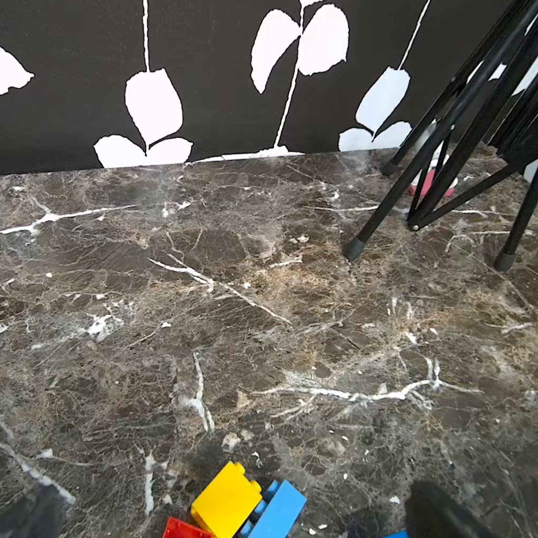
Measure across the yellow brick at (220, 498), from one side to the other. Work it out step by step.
Actual size ~ 3.2 cm
Opposite edges: (207, 487), (245, 520)
Size in the image = sqrt((245 - 207)**2 + (520 - 487)**2) = 50 px
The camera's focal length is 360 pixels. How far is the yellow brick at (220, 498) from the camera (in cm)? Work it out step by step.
Depth = focal length * actual size / size in the image = 360 * 3.2 / 50 = 23.0 cm
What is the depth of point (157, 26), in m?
0.419
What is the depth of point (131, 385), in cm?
31.7
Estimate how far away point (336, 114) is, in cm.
56.9
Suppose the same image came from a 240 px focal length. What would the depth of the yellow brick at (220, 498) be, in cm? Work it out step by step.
Depth = focal length * actual size / size in the image = 240 * 3.2 / 50 = 15.4 cm
